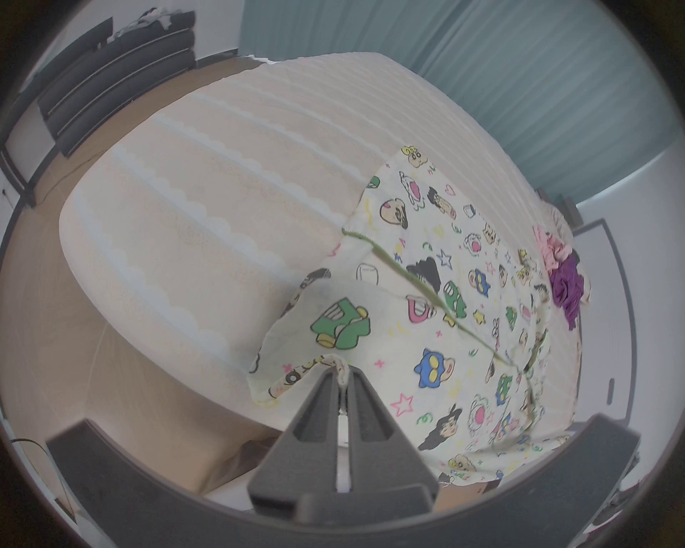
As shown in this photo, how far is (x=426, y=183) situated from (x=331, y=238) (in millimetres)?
198

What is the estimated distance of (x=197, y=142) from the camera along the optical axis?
15.4 cm

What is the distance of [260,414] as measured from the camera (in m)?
0.116

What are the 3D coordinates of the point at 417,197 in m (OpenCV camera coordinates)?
(0.105, -0.105, 0.235)

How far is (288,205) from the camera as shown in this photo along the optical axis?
0.171 m

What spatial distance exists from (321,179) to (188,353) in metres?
0.209

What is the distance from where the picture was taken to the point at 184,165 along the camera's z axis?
0.142 metres

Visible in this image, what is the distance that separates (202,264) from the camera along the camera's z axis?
0.126m

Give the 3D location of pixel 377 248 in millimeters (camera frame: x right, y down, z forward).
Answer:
(34, -24, 174)

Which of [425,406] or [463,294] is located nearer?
[425,406]

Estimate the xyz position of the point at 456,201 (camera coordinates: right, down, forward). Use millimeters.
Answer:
(198, -124, 275)

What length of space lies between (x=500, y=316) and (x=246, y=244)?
36.8 centimetres

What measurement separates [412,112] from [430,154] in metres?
0.192

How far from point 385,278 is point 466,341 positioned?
0.433 feet

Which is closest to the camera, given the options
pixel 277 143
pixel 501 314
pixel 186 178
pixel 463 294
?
pixel 186 178

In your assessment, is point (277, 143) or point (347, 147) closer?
point (277, 143)

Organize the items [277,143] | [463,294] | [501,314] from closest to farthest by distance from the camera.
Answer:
[277,143], [463,294], [501,314]

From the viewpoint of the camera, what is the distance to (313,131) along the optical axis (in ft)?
0.715

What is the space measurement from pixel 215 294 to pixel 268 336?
5.2 centimetres

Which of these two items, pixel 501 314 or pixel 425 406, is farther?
pixel 501 314

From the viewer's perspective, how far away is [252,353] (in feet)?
0.404

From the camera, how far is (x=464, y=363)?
181 millimetres

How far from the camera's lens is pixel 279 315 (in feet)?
0.444
